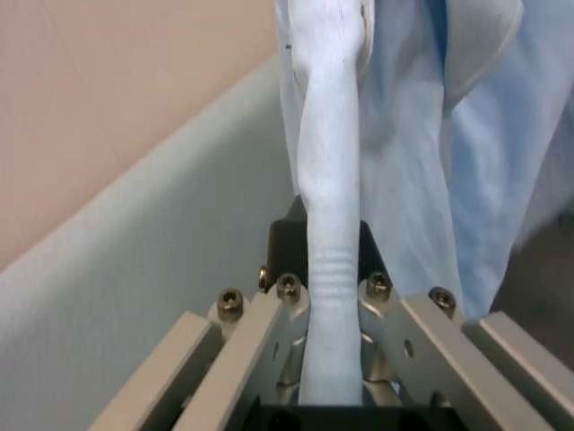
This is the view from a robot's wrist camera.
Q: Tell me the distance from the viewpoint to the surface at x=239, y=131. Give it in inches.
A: around 26.0in
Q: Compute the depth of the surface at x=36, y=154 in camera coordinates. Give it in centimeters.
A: around 47.5cm
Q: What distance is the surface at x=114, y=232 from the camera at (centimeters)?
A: around 48.5cm
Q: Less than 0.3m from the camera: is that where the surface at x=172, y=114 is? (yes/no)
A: no
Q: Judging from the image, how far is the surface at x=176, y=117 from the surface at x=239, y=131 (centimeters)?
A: around 14.4cm
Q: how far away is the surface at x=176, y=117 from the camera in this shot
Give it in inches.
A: around 25.7in
